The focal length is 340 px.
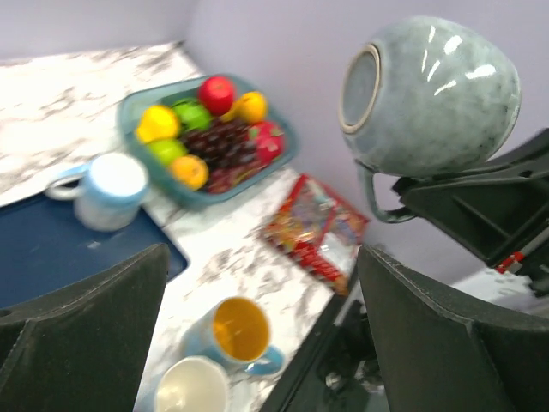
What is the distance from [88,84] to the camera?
2.107ft

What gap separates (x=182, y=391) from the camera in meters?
0.395

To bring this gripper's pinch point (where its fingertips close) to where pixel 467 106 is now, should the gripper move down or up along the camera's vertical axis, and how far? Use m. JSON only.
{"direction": "up", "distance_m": 0.076}

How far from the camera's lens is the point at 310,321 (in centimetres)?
63.2

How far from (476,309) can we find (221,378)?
1.200ft

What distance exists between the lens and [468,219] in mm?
243

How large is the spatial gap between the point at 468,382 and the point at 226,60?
0.904 m

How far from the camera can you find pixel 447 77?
181 mm

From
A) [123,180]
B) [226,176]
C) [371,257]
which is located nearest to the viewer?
[371,257]

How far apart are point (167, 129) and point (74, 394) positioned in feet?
1.866

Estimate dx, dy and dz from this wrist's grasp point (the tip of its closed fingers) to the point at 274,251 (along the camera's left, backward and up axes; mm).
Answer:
(-3, -528, -63)

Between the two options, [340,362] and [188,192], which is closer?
[188,192]

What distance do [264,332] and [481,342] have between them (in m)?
0.410

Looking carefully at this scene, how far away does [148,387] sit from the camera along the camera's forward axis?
17.12 inches

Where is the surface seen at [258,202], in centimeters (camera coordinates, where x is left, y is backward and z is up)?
(3.9, -72.2, 1.7)

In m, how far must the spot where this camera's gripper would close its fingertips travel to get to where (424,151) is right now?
0.121

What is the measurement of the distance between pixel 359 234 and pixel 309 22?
482mm

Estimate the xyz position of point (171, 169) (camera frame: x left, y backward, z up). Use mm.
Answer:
(170, -545, 66)

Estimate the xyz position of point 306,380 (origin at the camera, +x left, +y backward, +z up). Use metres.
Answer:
(-0.051, -0.565, -0.288)

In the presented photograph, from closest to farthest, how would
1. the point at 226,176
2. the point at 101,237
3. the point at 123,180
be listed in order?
the point at 123,180 → the point at 101,237 → the point at 226,176

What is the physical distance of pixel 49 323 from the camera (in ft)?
0.237

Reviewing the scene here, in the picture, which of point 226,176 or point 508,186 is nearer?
point 508,186

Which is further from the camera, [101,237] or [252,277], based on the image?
[252,277]

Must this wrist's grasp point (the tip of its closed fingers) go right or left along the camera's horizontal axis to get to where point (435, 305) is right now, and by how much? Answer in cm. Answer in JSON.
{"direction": "right", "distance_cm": 4.5}

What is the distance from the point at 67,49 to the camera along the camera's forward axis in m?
0.649

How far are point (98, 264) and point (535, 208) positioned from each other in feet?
1.665

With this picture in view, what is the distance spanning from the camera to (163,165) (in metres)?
0.563
